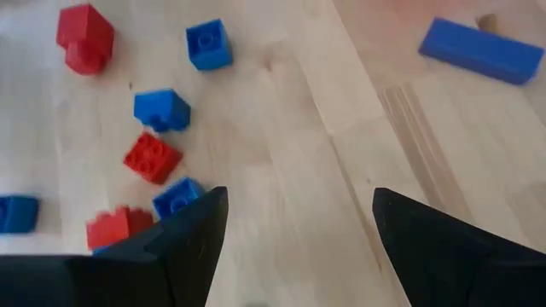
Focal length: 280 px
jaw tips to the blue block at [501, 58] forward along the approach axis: 10.8 cm
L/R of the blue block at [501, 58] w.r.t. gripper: right
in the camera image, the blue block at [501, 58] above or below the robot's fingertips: above
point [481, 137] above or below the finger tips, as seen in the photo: above
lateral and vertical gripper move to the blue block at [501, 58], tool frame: right by 14.8 cm, up by 5.5 cm
